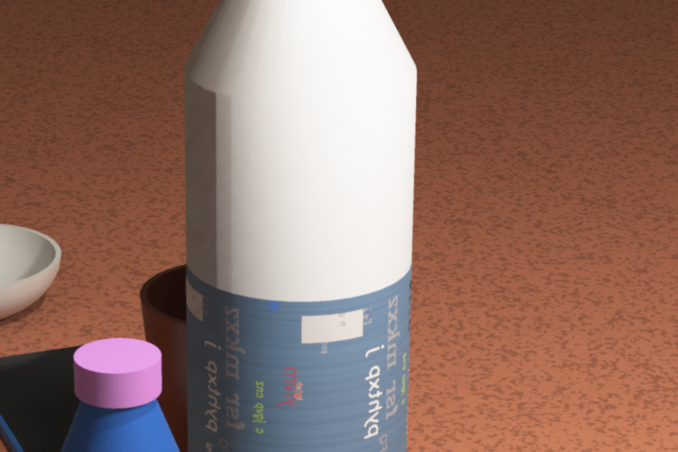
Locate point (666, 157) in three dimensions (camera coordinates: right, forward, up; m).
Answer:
(0.216, 1.478, 0.045)

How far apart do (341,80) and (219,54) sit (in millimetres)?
47

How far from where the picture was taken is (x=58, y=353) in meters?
1.146

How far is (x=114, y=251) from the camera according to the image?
130.5 centimetres

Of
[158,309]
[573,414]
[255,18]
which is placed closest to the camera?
[255,18]

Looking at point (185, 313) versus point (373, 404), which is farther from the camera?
point (185, 313)

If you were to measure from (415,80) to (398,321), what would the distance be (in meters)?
0.094

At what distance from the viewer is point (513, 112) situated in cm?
156.4

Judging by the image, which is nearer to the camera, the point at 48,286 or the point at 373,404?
the point at 373,404

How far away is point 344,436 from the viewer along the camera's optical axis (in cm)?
85.7

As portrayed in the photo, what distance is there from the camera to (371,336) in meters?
0.850

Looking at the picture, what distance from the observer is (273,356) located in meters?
0.842

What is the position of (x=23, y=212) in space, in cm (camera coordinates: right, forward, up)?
(-19.2, 136.2, 0.8)

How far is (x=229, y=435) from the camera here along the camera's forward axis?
0.862 metres

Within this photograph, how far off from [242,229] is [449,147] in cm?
67.3

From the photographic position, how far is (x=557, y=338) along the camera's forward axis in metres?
1.194

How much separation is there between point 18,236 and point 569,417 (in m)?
0.339

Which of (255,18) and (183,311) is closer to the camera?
(255,18)

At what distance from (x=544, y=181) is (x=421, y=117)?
0.487 ft

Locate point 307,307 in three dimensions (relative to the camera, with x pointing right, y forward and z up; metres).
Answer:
(-0.012, 0.834, -0.030)

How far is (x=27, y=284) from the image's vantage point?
118.0cm

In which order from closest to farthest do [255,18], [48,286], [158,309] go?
1. [255,18]
2. [158,309]
3. [48,286]

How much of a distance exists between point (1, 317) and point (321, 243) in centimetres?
40.5
